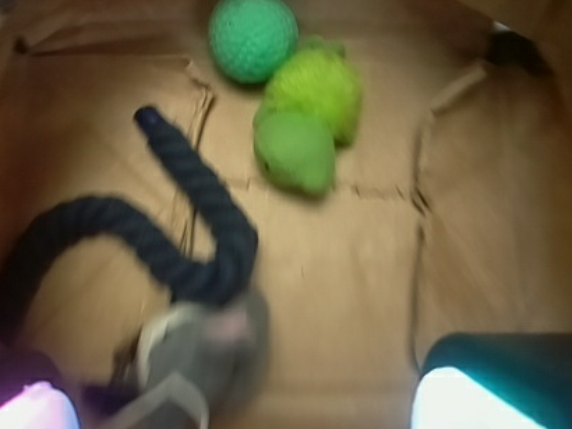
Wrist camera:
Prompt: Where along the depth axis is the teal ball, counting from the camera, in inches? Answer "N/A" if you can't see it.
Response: About 7.9 in.

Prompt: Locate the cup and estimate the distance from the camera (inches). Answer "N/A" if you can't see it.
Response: N/A

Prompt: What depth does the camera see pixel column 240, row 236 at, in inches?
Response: About 7.5 in.

